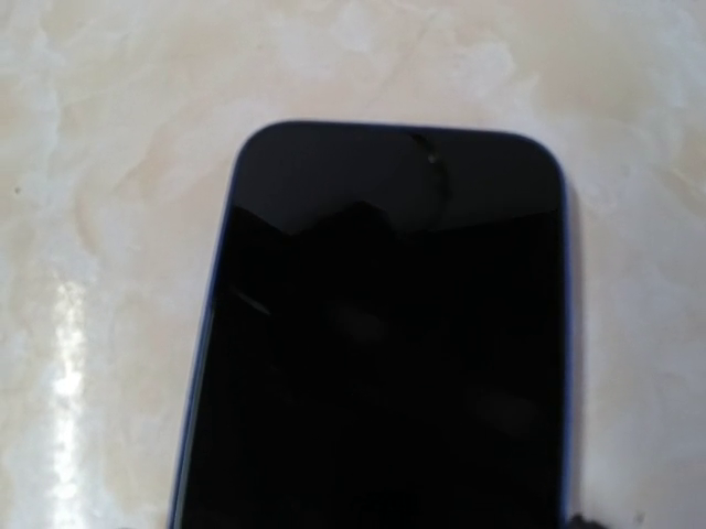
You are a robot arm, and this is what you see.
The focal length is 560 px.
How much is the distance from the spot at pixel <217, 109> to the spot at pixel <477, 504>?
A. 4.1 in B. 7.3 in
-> A.
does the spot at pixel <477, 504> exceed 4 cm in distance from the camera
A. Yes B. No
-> A.
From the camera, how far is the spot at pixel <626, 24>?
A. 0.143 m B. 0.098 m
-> A.
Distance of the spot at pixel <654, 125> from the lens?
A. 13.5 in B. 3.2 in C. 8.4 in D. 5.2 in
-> D.
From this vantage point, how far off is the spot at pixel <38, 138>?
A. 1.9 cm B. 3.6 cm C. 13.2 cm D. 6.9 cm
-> C.
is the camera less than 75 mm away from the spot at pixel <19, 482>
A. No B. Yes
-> A.
